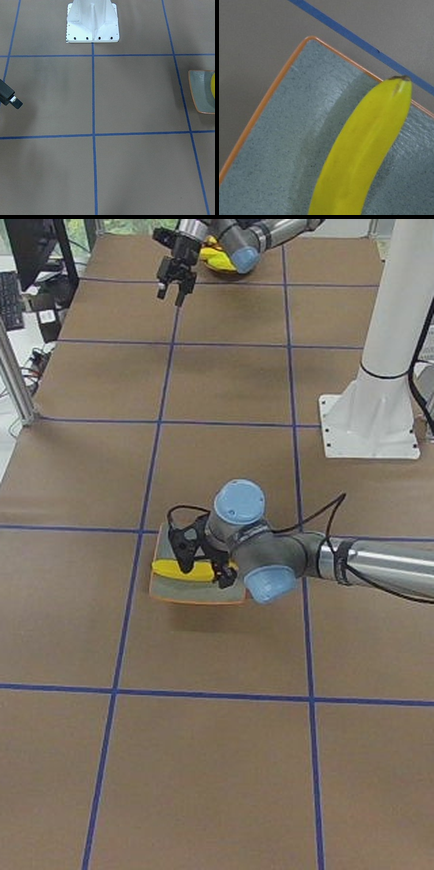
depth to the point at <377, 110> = 0.174m
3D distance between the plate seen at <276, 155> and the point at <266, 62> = 0.101m
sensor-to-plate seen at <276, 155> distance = 0.179m
